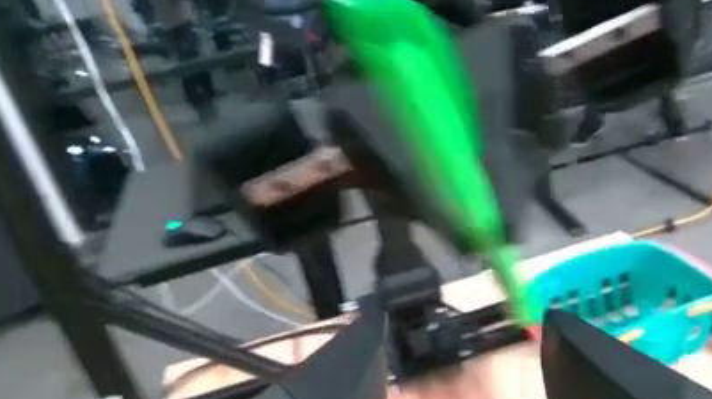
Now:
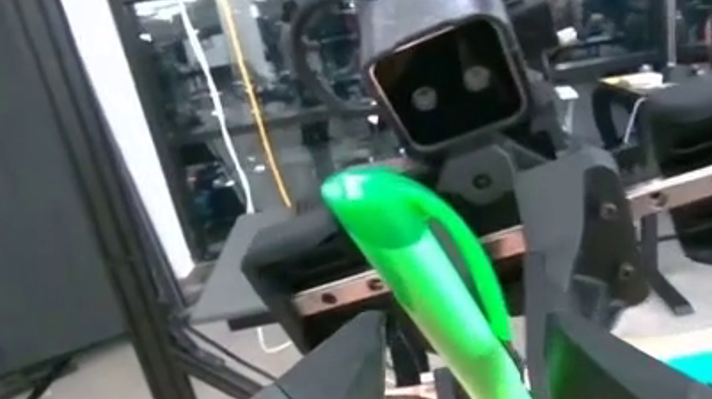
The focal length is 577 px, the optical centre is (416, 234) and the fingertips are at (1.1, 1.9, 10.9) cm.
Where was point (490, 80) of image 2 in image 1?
out of view
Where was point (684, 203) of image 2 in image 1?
[588, 59]
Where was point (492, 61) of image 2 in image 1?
out of view
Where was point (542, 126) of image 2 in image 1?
[462, 3]
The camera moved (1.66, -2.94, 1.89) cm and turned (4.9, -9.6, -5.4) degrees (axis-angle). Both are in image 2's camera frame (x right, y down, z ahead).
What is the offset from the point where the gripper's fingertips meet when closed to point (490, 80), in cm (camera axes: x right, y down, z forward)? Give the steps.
Match in image 1: out of view, so can't triangulate
Estimated depth ≈ 18.7 cm
Right of the camera = (x − centre x) × depth ÷ focal length = (490 − 416) × 18.7 ÷ 577 = 2.4 cm
Down from the camera = (y − centre y) × depth ÷ focal length = (80 − 234) × 18.7 ÷ 577 = -5.0 cm
From the fingertips = (right, down, depth) − fingertips = (2.4, -5.0, 18.7) − (1.1, 1.9, 10.9) = (1.3, -6.9, 7.8) cm
Between the fingers? no
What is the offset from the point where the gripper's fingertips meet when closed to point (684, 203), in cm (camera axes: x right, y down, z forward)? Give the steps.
Match in image 1: (588, 59)
Lens distortion: small
Without the rotation = (588, 59) rotated by (-4.9, 9.6, 5.4) degrees = (709, 124)
Parallax in y = 124 − 203 = -79 px
Pixels from centre = 124 − 234 = -110 px
Depth = (focal length × move down − pixels from centre × move ahead) ÷ parallax = (577 × (-2.94) − (-110) × 1.89) ÷ (-79) = (-1696.38 − (-207.9)) ÷ (-79) = -1488.48 ÷ (-79) = 18.8 cm
Right of the camera = (x − centre x) × depth ÷ focal length = (684 − 416) × 18.8 ÷ 577 = 8.7 cm
Down from the camera = (y − centre y) × depth ÷ focal length = (203 − 234) × 18.8 ÷ 577 = -1.0 cm
From the fingertips = (right, down, depth) − fingertips = (8.7, -1.0, 18.8) − (1.1, 1.9, 10.9) = (7.6, -2.9, 7.9) cm
Between the fingers? no
